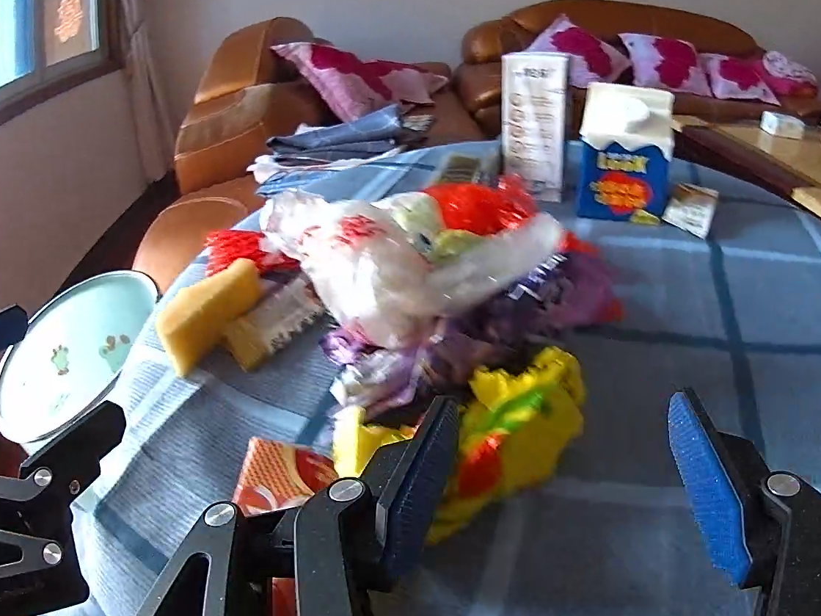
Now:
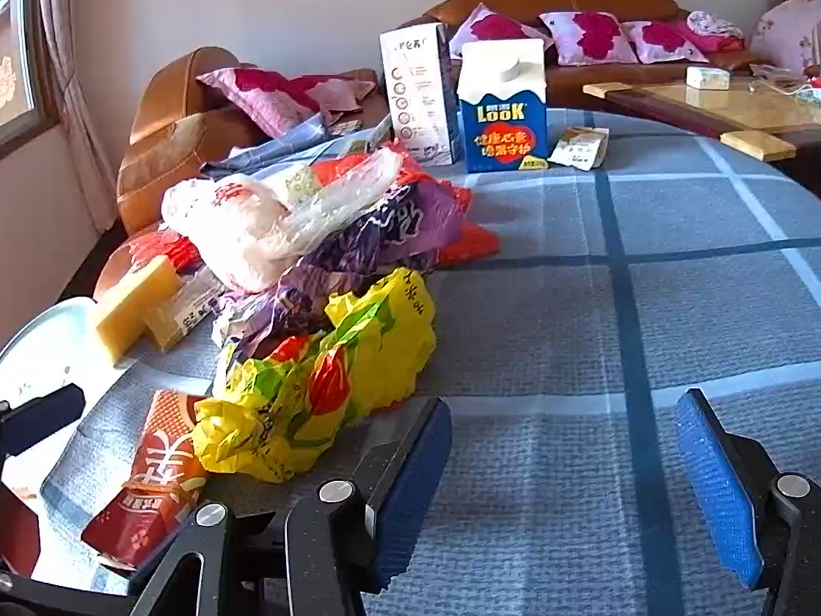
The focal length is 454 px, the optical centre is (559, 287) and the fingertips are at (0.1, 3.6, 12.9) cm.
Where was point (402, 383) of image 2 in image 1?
[545, 467]
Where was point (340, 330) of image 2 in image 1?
[495, 414]
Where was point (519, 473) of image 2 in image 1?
[656, 565]
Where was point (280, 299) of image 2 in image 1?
[422, 366]
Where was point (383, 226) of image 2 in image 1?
[534, 296]
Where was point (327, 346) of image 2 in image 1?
[479, 427]
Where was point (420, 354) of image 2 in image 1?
[567, 440]
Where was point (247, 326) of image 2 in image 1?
[378, 388]
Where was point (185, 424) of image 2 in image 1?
[297, 485]
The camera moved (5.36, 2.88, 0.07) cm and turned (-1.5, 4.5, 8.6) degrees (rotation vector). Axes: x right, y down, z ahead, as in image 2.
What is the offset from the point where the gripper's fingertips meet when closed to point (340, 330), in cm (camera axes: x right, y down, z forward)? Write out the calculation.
Match in image 1: (495, 414)
Lens distortion: too large to triangulate
Estimated depth ≈ 15.6 cm
Right of the camera ≈ -8.2 cm
Down from the camera ≈ 1.6 cm
Offset = (right, down, depth) − fingertips = (-8.2, 1.6, 15.6) − (0.1, 3.6, 12.9) = (-8.3, -2.0, 2.7) cm
Would the fingertips close on that exact spot? no
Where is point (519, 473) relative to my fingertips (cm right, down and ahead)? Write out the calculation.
Match in image 1: (656, 565)
Lens distortion: too large to triangulate
Estimated depth ≈ 14.6 cm
Right of the camera ≈ -1.4 cm
Down from the camera ≈ 6.4 cm
Offset = (right, down, depth) − fingertips = (-1.4, 6.4, 14.6) − (0.1, 3.6, 12.9) = (-1.5, 2.8, 1.7) cm
Would the fingertips close on that exact spot? no
